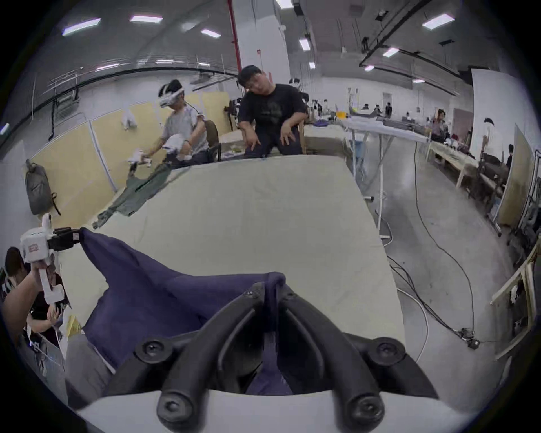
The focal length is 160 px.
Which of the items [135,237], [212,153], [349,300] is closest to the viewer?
[349,300]

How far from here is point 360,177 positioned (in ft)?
5.918

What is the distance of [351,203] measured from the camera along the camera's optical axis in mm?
499

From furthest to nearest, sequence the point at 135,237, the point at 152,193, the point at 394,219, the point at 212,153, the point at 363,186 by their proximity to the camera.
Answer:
1. the point at 363,186
2. the point at 212,153
3. the point at 394,219
4. the point at 152,193
5. the point at 135,237

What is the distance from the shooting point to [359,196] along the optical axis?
52.4 cm

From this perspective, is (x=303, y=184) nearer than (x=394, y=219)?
Yes

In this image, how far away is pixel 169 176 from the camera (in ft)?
3.345

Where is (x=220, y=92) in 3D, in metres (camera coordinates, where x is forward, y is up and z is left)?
(2.629, 2.623, 1.062)

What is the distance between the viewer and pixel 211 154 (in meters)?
1.298

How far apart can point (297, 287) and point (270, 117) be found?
1340 mm

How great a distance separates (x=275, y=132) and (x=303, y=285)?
130.0cm

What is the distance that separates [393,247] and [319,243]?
0.876 meters

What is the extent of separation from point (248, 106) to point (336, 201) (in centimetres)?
117.0

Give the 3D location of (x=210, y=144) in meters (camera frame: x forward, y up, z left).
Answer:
(1.439, 0.724, 0.601)

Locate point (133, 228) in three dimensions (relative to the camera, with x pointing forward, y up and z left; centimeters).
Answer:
(54.3, -5.3, 61.0)

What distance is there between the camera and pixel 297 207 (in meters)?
0.515

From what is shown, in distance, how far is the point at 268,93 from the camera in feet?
3.441

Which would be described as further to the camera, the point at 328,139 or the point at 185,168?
the point at 328,139

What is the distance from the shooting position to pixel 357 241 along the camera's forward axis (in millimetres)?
371

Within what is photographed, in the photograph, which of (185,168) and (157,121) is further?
(157,121)

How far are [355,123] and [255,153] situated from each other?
830 mm

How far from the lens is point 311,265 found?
1.107 ft

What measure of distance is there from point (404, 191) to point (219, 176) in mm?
1877
